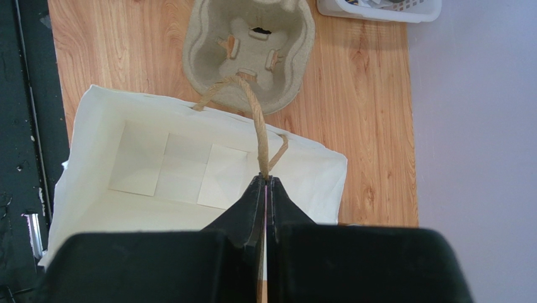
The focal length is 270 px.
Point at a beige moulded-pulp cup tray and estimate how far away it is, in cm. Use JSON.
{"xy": [248, 41], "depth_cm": 25.8}
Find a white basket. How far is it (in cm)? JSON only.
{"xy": [416, 16], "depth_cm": 51.2}
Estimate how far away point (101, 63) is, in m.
0.404
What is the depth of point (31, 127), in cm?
37.4
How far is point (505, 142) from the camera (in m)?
0.492
